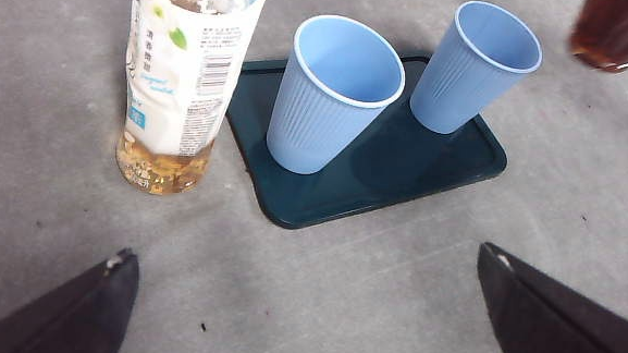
How far ahead, along the approach direction, is the tray at pixel (390, 183) from the gripper fingers in mm? Leave out the unit.
288
sideways offset the tray at pixel (390, 183) vs gripper
Measure in mm.
right by 70
